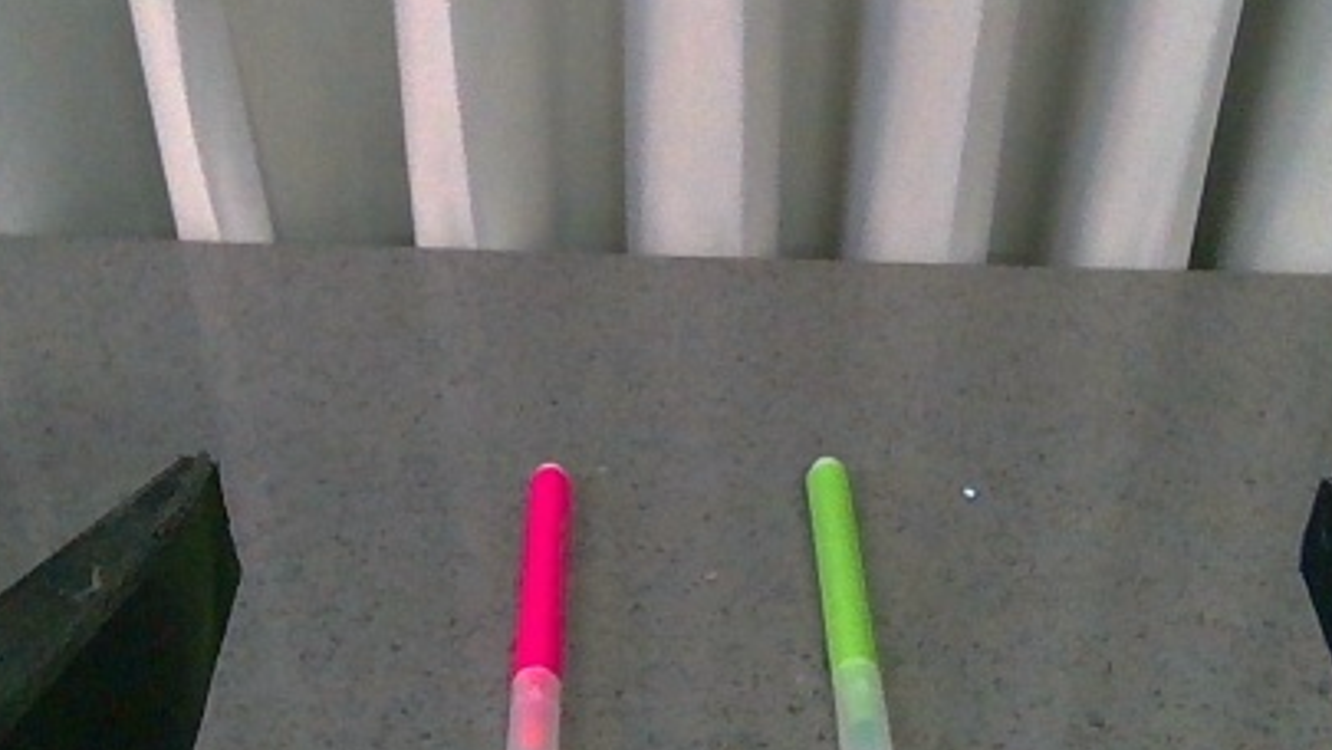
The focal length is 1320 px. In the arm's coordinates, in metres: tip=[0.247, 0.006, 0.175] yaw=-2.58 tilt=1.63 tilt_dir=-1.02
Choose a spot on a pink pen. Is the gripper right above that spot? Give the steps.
Pink pen: at (541, 620)
Spot straight below the gripper: below the image
Error right in the image: about -0.047 m
Error up in the image: about 0.243 m
Image right, in the arm's axes = (cos(yaw), sin(yaw)) = (cos(-2.58), sin(-2.58)) = (-0.846, -0.533)
Image up, in the arm's axes = (-sin(yaw), cos(yaw)) = (0.533, -0.846)
Move = error right * image right + error up * image up = -0.047 * (-0.846, -0.533) + 0.243 * (0.533, -0.846) = (0.169, -0.181) m
Goal = tip + move = (0.247, 0.006) + (0.169, -0.181) = (0.416, -0.175) m
Distance to move = sqrt(0.169^2 + (-0.181)^2) = 0.248 m
Lined up (within 0.02 m)? 0.248 >= 0.02, so no
